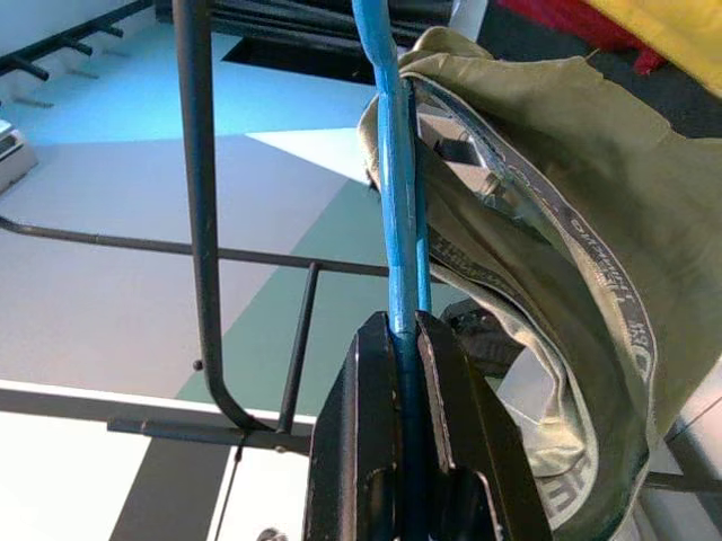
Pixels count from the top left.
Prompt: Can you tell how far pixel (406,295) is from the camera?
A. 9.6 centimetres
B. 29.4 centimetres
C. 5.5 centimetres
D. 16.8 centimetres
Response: A.

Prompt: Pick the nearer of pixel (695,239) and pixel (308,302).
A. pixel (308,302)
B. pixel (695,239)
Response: B.

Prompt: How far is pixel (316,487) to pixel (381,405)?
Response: 1.6 centimetres

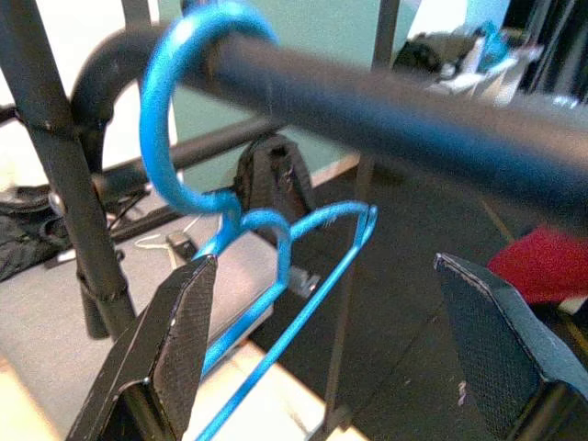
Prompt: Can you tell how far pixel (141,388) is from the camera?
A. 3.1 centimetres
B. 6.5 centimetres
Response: B.

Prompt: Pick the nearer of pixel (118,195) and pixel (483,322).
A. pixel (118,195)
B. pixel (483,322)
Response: B.

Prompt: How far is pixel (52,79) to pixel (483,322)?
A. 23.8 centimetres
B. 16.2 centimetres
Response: B.

